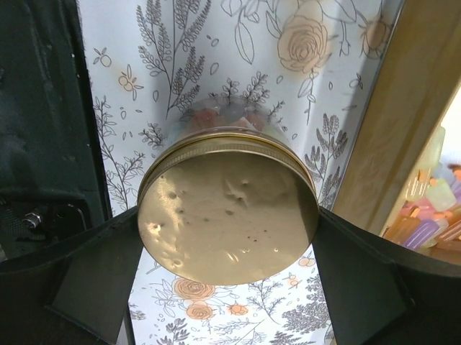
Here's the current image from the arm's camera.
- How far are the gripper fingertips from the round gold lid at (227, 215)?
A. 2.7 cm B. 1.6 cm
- A
